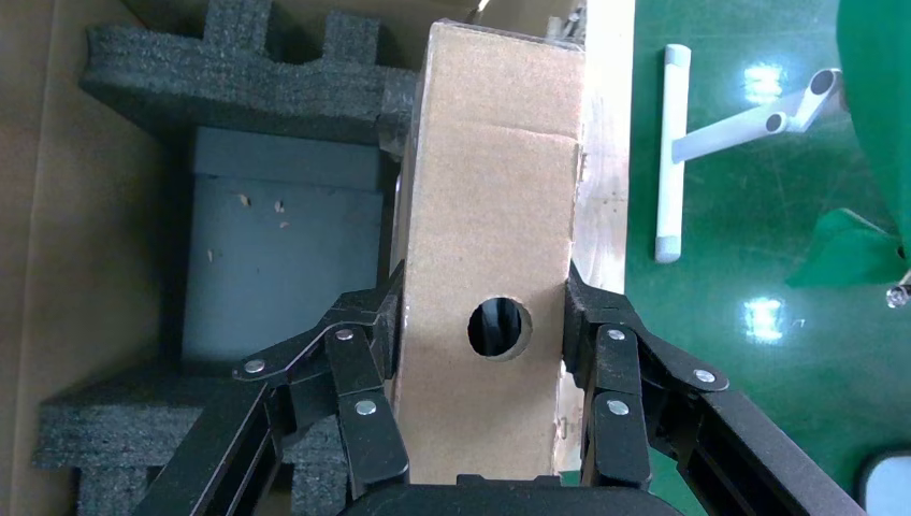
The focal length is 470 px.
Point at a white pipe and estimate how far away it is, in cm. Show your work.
Location: (678, 54)
Edge pixels: (667, 263), (678, 44)
Span in the image = sqrt((678 - 667)^2 + (263 - 44)^2) = 219 px
True span ≈ 56.5 cm
Distance = focal length * true span / span in the image = 470 * 56.5 / 219 = 121.3 cm
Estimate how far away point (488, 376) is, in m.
0.138
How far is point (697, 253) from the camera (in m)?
1.264
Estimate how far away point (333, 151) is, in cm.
39.5
